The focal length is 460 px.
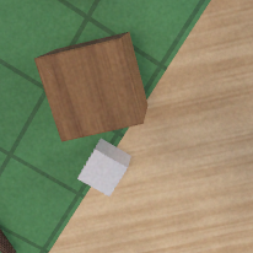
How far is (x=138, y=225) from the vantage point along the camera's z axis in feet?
0.932

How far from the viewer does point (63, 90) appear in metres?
0.222

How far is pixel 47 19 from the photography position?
25.6cm

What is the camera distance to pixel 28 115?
0.272 meters

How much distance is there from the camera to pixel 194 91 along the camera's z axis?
0.258 meters
